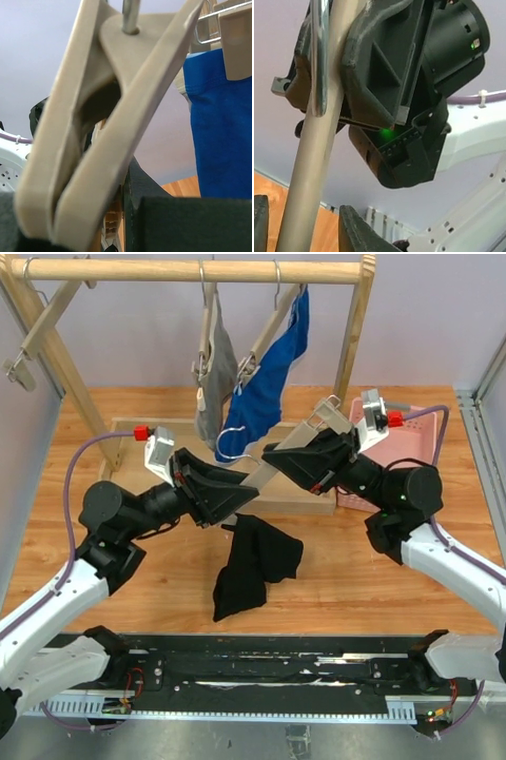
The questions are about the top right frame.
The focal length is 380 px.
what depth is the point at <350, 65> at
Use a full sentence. The scene depth at the point at <350, 65> is 136 mm.
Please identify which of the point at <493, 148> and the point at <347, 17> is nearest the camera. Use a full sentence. Of the point at <347, 17> and the point at <493, 148>, the one nearer the lens is the point at <347, 17>.
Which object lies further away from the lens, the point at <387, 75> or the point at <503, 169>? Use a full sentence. Of the two, the point at <387, 75> and the point at <503, 169>, the farther is the point at <503, 169>.
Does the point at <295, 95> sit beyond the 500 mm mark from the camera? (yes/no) no
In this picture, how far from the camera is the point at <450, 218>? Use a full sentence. Looking through the camera, the point at <450, 218> is about 521 mm away.
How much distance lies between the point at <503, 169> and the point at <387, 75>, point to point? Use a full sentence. A string stretched from the point at <503, 169> to the point at <387, 75> would measure 358 mm.
